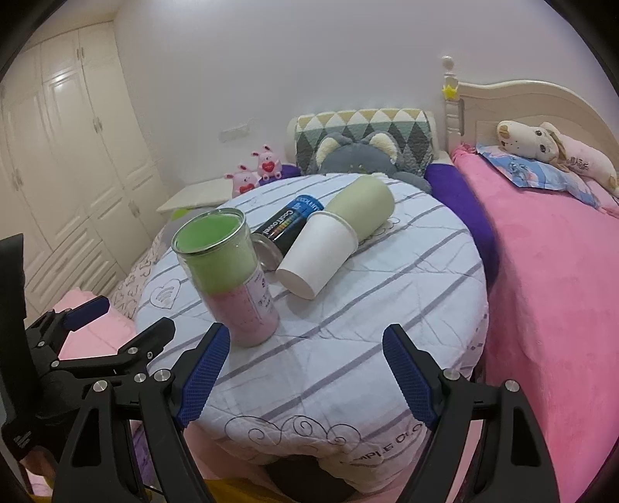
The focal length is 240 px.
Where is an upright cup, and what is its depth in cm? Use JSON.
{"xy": [228, 278], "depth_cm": 18.8}
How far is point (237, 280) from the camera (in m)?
0.194
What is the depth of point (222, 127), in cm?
135.3
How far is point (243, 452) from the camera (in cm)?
21.4
